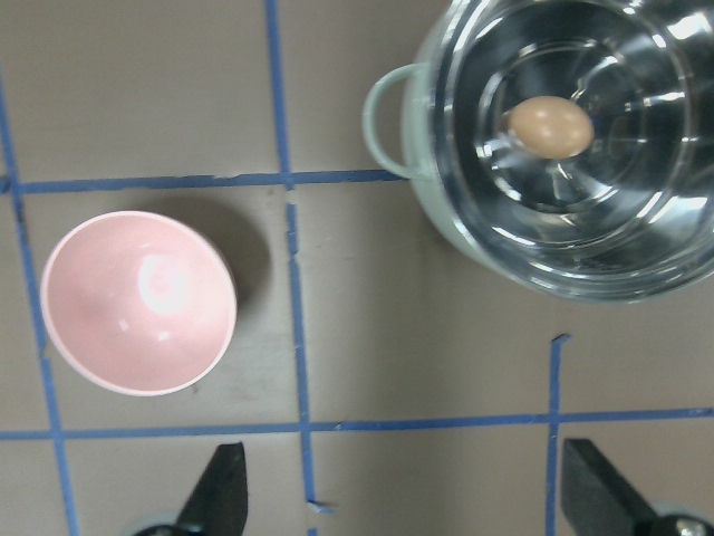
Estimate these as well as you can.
Does the pink bowl seen at <137, 290> have to shift right or left so it's in the horizontal middle of the photo? right
If the robot picked up the pink bowl seen at <137, 290> and carried it over to the egg, would it move up or down in the image? up
What horizontal direction, left or right, takes the egg to the pink bowl seen at <137, 290> in this picture? left
Compared with 0.098m, is the egg wider? Return a boolean. false
